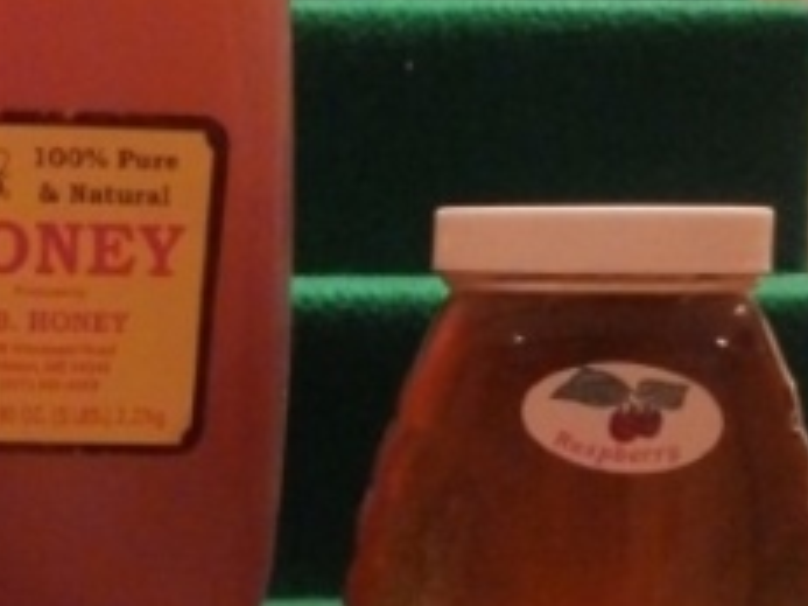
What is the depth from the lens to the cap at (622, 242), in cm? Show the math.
Edges: (433, 242), (774, 242)
True size parallel to the image plane ≈ 6.7 cm
Size in the image = 774 - 433 = 341 px
Focal length ≈ 2300 px
Distance = focal length * true size / size in the image = 2300 * 6.7 / 341 = 45.2 cm
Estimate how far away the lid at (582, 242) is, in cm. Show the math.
Edges: (433, 242), (774, 242)
True size parallel to the image plane ≈ 6.7 cm
Size in the image = 774 - 433 = 341 px
Distance = focal length * true size / size in the image = 2300 * 6.7 / 341 = 45.2 cm
